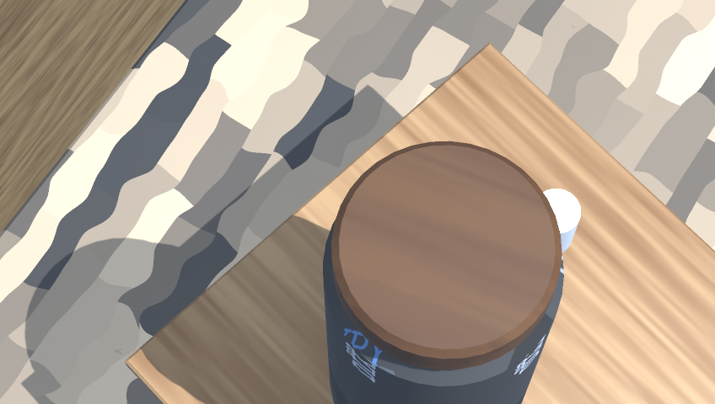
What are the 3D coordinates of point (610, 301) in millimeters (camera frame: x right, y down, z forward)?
(87, 34, 571)

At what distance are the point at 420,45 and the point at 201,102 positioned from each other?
99 mm

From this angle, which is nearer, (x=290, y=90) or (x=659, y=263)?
(x=659, y=263)

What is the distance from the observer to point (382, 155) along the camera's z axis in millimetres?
590

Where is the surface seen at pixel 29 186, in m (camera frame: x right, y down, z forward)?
(-0.309, -0.015, 1.559)

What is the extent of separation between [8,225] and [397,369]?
306mm

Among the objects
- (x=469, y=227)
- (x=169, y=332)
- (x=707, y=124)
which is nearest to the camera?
(x=469, y=227)

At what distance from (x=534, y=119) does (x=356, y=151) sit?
132 millimetres

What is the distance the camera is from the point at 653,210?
1.912ft

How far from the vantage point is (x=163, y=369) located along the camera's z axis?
1.846 ft

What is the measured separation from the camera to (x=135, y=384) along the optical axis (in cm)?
67.4

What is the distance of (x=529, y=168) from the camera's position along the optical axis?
0.589 metres

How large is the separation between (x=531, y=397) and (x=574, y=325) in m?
0.030

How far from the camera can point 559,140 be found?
592 mm

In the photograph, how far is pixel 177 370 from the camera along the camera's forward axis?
563mm

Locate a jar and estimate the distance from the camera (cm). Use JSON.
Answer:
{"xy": [440, 279], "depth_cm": 42.9}

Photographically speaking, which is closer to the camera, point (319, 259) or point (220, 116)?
point (319, 259)

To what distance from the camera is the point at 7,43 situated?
1.612 m
